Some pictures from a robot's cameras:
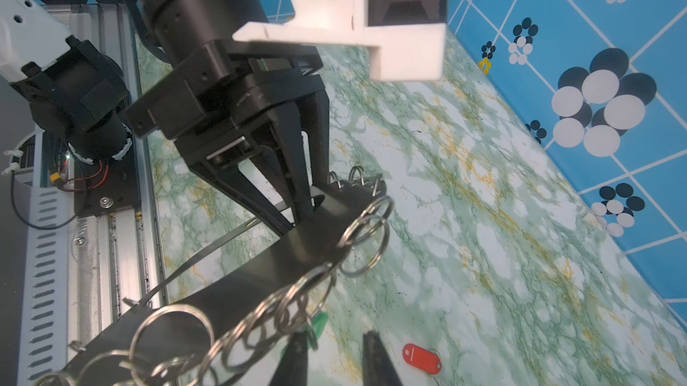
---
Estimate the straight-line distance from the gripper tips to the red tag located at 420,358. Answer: The red tag located at 420,358 is 337 millimeters away.
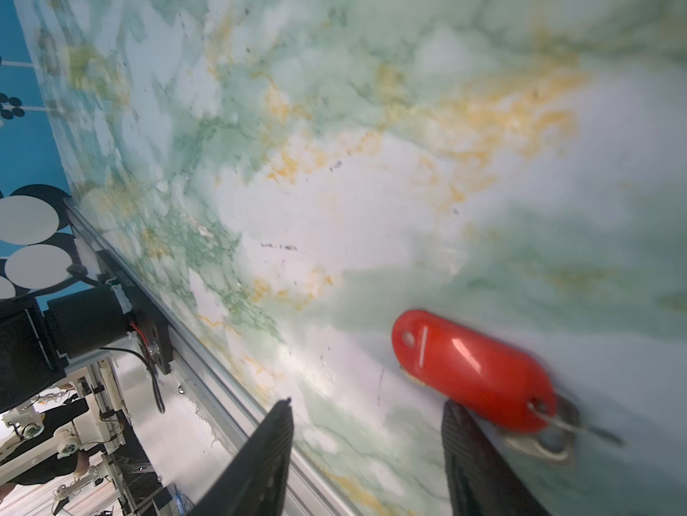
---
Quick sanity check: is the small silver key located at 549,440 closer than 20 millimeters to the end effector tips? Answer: No
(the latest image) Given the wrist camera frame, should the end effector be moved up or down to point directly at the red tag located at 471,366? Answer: The gripper should go up.
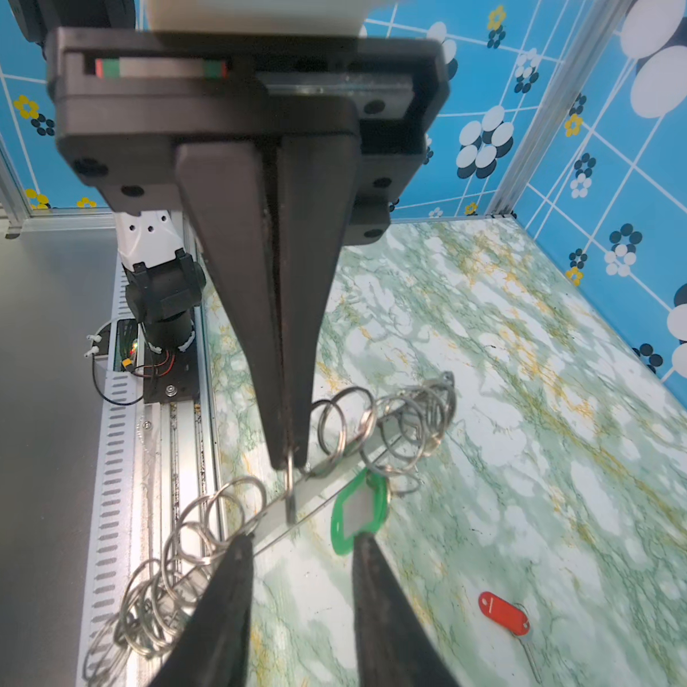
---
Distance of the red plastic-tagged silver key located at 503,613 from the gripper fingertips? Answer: Looks like 425 millimeters.
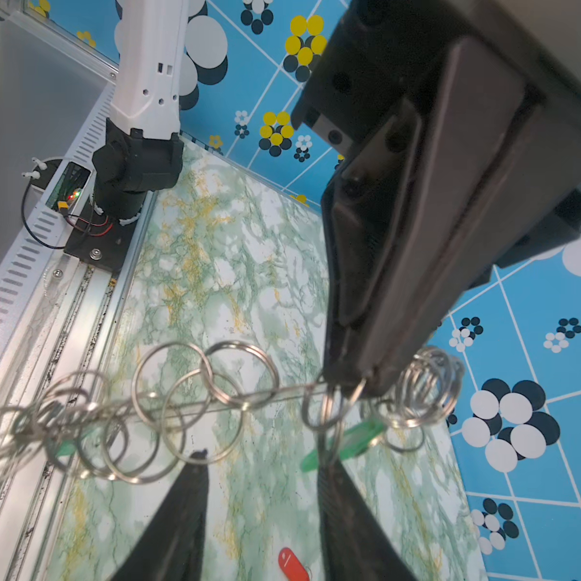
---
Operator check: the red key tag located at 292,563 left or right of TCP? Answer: Right.
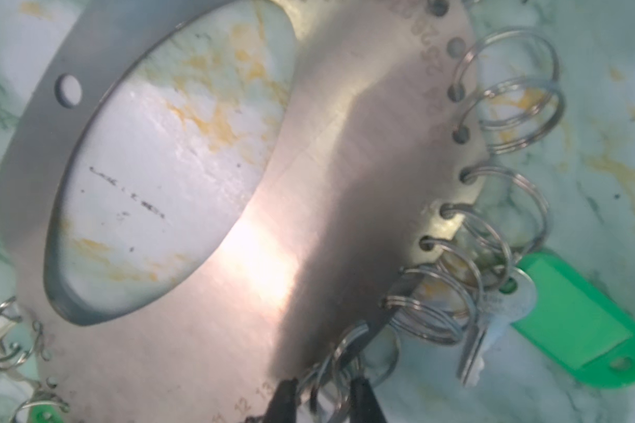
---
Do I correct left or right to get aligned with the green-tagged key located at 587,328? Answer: Going by the photo, right.
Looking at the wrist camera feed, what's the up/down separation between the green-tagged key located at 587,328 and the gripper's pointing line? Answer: 15 millimeters up in the tool frame.
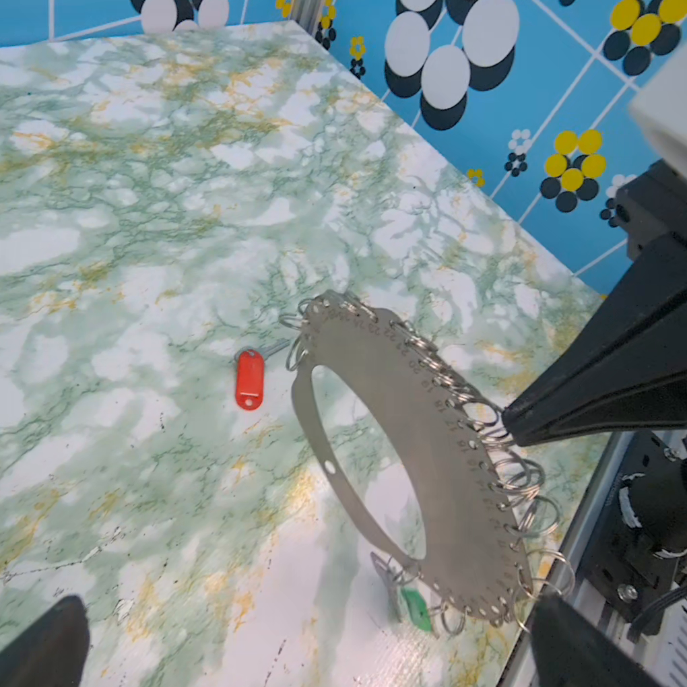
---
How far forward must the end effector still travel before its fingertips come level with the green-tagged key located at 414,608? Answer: 141 millimeters more.
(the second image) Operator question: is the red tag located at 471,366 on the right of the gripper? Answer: Yes
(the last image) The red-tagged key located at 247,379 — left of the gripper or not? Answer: Yes
